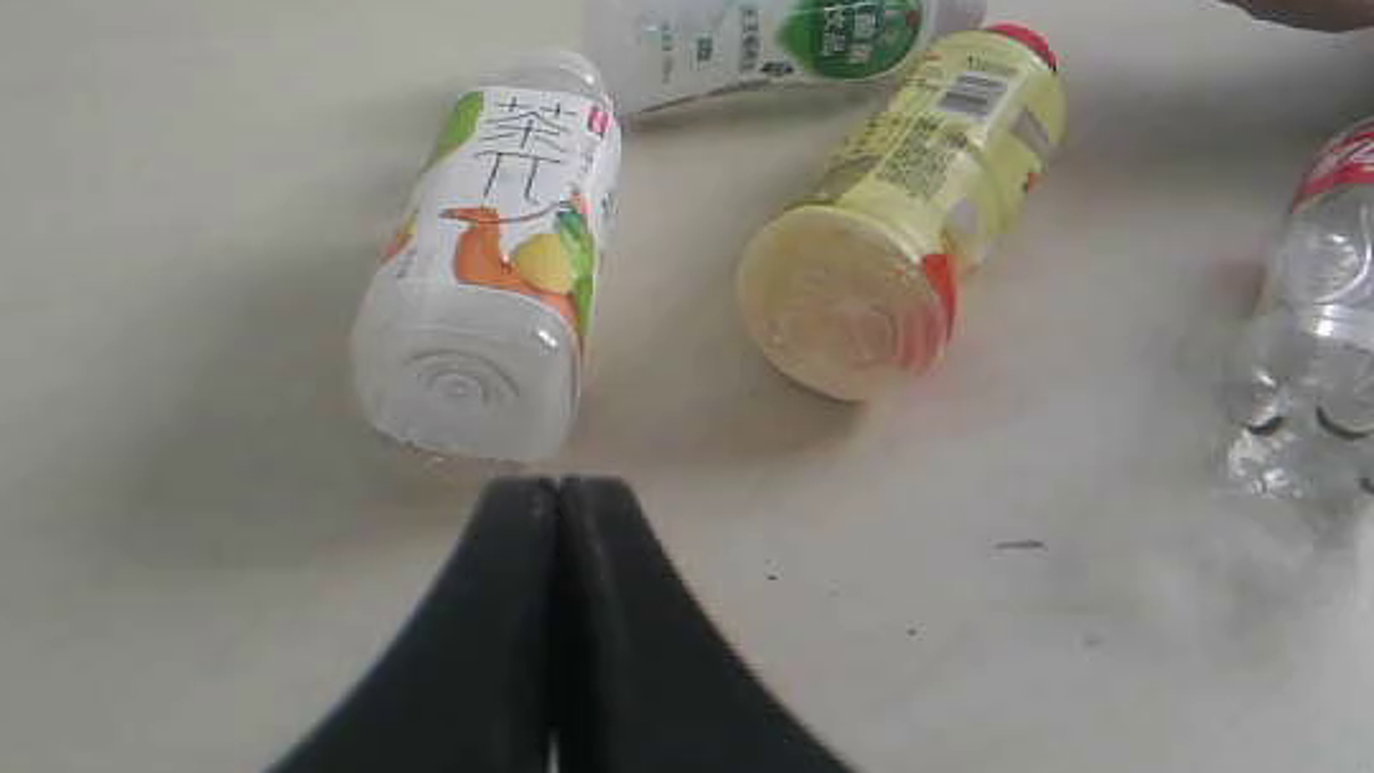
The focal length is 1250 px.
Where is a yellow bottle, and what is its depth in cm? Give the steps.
Location: (846, 283)
Opposite edges: (845, 142), (976, 266)
Apparent size = sqrt((976 - 845)^2 + (266 - 142)^2) = 180 px
Real size ≈ 5.8 cm
Distance from the camera = focal length * real size / apparent size = 1250 * 5.8 / 180 = 40.3 cm
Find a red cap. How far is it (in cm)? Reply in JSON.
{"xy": [1021, 34], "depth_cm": 49.8}
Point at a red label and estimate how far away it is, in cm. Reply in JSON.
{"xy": [1349, 156], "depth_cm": 42.0}
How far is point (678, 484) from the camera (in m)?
0.363
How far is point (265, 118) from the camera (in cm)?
51.4
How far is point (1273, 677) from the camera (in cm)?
32.2
